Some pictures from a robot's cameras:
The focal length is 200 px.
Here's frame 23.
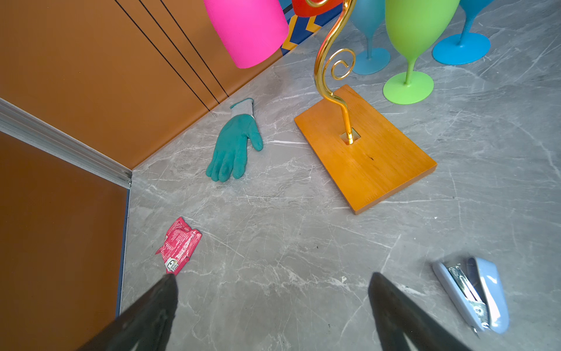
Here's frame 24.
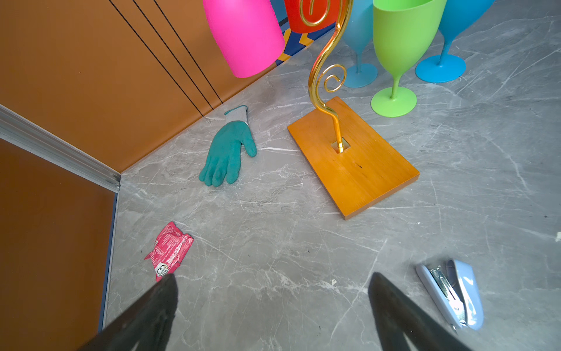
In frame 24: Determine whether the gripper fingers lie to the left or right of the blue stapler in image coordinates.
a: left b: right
a
